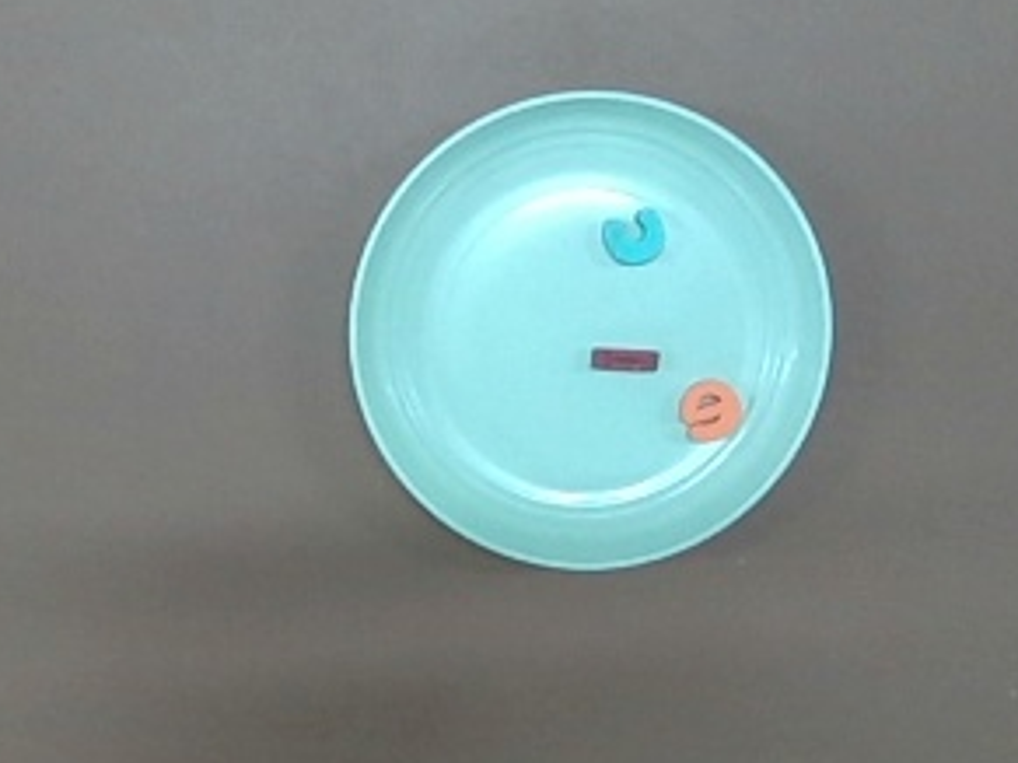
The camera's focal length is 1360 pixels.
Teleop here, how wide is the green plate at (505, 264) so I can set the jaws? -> 196mm
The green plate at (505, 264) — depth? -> 571mm
